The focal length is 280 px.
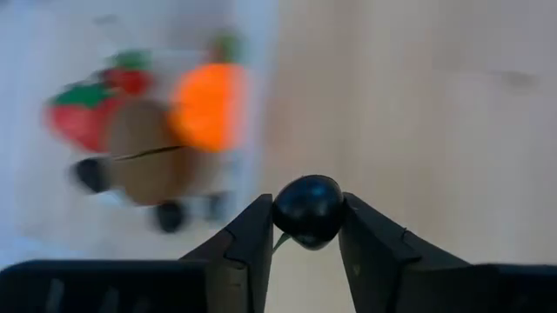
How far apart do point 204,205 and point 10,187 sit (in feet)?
0.716

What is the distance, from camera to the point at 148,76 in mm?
242

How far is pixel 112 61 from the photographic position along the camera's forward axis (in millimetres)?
252

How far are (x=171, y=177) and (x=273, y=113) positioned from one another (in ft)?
0.297

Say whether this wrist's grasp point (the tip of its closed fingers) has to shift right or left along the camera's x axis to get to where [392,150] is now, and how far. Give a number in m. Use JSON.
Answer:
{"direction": "right", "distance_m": 0.066}

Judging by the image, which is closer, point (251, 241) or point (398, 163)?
point (251, 241)

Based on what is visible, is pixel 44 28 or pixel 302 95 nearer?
pixel 302 95

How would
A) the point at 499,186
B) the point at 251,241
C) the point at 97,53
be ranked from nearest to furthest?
the point at 251,241, the point at 499,186, the point at 97,53

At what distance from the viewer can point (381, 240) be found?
0.218 ft

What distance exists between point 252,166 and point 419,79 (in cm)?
13.3

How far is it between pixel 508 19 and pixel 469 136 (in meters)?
0.080

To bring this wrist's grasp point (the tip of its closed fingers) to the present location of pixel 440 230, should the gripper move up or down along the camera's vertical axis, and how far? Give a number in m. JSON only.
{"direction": "down", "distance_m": 0.028}

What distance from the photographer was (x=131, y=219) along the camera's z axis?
0.786ft

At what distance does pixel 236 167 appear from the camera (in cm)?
22.0

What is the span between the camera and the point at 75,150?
26.4 cm

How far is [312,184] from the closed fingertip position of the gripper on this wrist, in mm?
20

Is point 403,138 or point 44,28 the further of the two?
point 44,28

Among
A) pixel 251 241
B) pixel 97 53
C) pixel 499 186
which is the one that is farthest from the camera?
pixel 97 53

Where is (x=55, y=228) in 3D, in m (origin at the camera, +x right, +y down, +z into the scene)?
(-0.214, 0.065, 0.264)

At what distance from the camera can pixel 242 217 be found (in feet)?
0.273

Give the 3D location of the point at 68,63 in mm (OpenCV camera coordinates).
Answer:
(-204, -93, 267)

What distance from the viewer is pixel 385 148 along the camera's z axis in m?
0.193

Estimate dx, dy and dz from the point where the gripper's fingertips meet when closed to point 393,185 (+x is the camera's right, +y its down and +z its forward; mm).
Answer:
(67, -1, 81)

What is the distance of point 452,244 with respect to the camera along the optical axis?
0.181 metres

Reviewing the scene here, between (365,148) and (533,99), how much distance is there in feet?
0.346

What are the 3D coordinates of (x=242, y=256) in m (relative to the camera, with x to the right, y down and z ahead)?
(-0.008, 0.021, 0.062)

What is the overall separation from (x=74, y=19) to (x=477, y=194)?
1.201ft
